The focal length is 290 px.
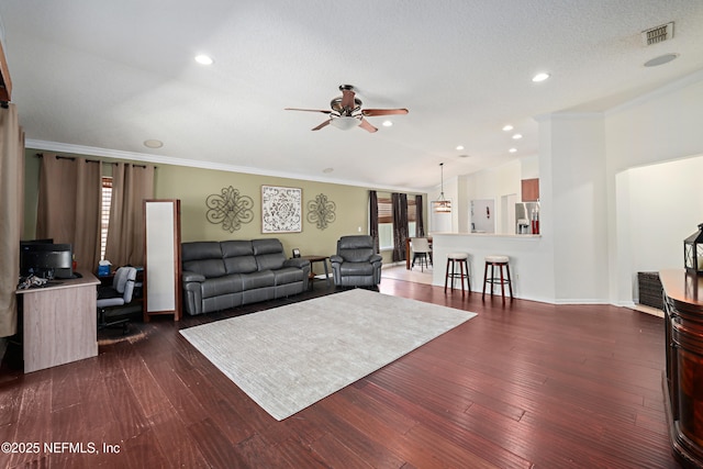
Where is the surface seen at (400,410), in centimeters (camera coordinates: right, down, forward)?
(34, 122, 199)

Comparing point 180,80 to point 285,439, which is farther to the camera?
point 180,80

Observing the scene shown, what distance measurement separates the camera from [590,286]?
4.43 meters

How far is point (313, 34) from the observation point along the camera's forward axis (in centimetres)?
245

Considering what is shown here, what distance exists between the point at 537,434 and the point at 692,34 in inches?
143

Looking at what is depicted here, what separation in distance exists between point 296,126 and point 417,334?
3551mm

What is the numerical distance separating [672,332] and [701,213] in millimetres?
3847

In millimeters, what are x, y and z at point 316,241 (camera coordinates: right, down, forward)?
(-868, 165, 7195)

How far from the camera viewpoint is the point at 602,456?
1.55 meters

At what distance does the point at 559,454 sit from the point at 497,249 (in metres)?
4.00

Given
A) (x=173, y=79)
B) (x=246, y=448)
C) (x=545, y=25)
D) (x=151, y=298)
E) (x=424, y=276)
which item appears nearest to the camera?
(x=246, y=448)

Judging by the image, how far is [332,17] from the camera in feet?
7.36

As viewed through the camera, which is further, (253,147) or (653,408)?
(253,147)

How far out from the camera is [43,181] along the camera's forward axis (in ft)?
12.8

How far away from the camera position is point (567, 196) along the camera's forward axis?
4457 mm

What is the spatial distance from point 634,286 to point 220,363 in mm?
5630

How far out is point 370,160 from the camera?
21.4 feet

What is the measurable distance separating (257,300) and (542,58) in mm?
4932

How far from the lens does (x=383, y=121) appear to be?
4.52 m

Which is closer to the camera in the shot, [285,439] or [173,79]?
[285,439]

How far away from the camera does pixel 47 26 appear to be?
2369 mm

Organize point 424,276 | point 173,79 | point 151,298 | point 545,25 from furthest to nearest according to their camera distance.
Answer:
point 424,276, point 151,298, point 173,79, point 545,25

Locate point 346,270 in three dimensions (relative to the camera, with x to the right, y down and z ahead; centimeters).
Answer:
(-10, 74, 588)
